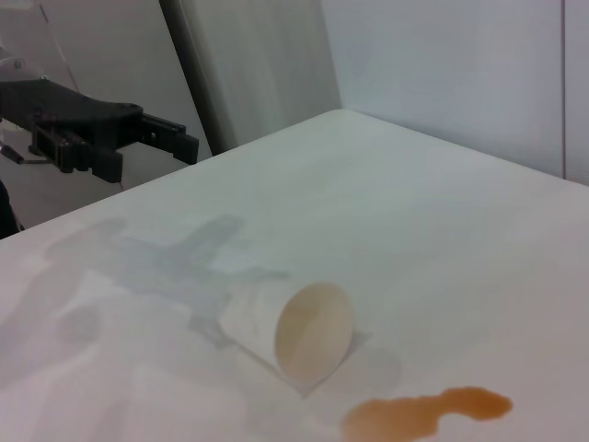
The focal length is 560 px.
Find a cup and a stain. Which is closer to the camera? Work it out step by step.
Cup: at (295, 327), depth ≈ 44.3 cm
Stain: at (406, 419), depth ≈ 35.6 cm
Compare the depths: 35.6 < 44.3
Closer to the camera: stain
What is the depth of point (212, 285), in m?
0.54
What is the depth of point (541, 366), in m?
0.37
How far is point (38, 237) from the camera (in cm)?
72.0
